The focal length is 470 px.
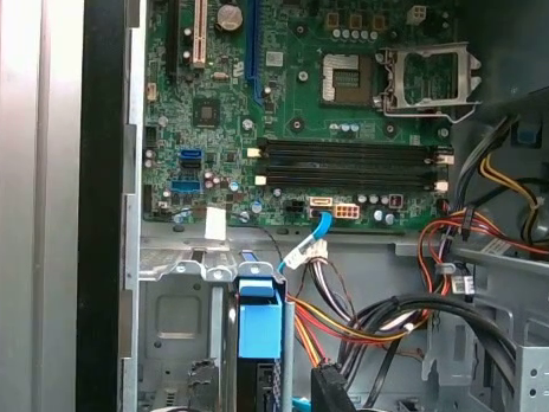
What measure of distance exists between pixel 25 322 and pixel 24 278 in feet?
0.12

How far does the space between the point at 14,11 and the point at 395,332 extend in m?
0.39

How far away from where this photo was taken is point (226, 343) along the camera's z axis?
238 mm

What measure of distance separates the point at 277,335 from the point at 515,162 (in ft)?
0.94

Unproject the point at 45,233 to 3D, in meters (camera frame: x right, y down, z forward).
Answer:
(-0.187, 0.023, 0.367)

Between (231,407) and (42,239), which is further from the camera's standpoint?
(42,239)

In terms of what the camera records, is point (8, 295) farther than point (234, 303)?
Yes

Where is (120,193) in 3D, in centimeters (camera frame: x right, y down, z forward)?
(-7.0, -0.6, 20.6)

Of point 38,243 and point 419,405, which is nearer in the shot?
point 38,243

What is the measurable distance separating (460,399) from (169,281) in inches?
9.52

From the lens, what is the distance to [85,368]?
0.20 m

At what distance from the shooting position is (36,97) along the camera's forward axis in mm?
364

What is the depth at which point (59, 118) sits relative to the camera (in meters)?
0.37

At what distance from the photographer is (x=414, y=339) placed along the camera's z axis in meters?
0.40

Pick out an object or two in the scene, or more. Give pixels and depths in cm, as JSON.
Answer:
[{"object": "disk", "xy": [257, 336], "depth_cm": 23.2}]

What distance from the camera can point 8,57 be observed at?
36.0cm

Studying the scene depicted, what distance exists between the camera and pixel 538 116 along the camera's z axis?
382 mm

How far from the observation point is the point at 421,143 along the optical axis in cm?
38.9
